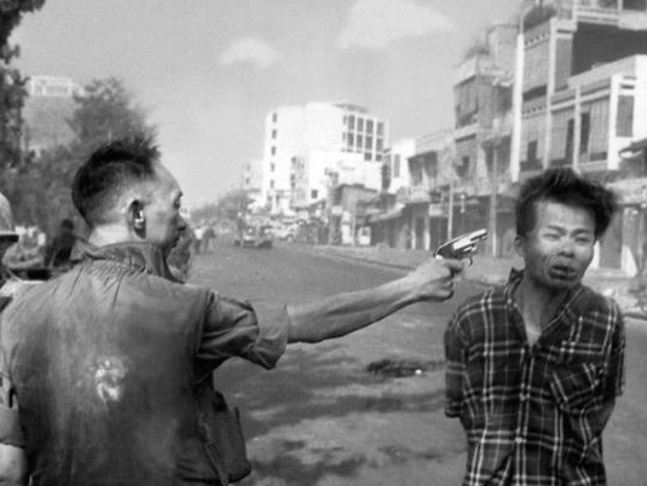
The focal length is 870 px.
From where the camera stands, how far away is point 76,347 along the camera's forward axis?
1.93 m

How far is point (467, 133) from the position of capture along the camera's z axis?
46599mm

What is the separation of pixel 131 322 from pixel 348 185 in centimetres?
4997

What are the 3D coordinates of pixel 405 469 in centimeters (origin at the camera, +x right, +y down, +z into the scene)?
(52, 144, 553)

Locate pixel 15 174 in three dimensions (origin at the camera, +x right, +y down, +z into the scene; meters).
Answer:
(-10.69, -2.37, 30.26)

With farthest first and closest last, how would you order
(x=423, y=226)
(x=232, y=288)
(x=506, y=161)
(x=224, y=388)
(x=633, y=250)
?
(x=423, y=226), (x=506, y=161), (x=633, y=250), (x=232, y=288), (x=224, y=388)

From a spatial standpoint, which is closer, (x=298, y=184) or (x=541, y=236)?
(x=541, y=236)

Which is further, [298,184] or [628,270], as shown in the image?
[298,184]

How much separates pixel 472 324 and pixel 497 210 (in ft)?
128

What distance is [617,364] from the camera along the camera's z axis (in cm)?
258

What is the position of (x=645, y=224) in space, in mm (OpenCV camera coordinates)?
(11039, -640, 30168)

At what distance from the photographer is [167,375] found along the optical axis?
1.90 m

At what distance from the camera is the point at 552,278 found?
2.61m

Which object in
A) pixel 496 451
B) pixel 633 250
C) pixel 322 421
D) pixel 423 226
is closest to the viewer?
pixel 496 451

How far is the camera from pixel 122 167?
82.1 inches

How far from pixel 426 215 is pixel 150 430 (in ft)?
160

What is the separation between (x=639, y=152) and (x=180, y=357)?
1259 inches

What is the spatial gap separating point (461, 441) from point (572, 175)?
3.99 m

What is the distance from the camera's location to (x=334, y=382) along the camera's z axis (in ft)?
28.4

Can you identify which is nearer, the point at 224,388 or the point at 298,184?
the point at 224,388

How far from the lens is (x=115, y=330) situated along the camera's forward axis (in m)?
1.90

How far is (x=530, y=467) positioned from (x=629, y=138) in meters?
31.9

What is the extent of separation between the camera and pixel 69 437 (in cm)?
194
